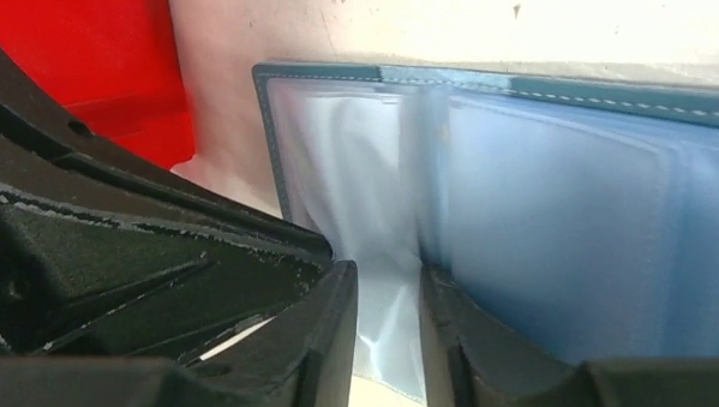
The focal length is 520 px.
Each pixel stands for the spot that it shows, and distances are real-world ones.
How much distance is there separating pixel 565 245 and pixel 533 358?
0.038 meters

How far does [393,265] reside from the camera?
0.503 ft

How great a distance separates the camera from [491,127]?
0.114 meters

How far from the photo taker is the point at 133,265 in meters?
0.140

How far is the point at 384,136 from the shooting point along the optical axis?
0.140 m

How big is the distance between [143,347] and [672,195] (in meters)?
0.137

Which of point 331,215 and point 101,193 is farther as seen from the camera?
point 331,215

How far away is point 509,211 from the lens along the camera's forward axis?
11.6cm

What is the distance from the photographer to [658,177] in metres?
0.090

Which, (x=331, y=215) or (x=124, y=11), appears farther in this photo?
(x=124, y=11)

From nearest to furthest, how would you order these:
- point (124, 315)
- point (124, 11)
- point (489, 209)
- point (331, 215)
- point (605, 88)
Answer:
point (605, 88) → point (489, 209) → point (124, 315) → point (331, 215) → point (124, 11)

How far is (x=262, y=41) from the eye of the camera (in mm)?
181

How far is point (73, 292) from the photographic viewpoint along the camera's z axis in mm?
140

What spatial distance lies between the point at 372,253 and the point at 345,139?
35mm

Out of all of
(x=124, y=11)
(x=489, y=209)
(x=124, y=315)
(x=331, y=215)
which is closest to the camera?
(x=489, y=209)

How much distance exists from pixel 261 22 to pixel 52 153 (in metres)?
0.077

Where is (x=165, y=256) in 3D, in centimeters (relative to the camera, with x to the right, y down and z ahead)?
(-5.1, 1.4, 14.1)

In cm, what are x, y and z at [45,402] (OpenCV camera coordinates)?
(-1.9, 1.2, 3.3)

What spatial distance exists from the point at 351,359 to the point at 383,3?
0.091m

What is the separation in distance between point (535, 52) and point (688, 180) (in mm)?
39

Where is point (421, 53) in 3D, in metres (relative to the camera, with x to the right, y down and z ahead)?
(0.016, -0.037, 0.129)

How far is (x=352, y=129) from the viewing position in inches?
5.82
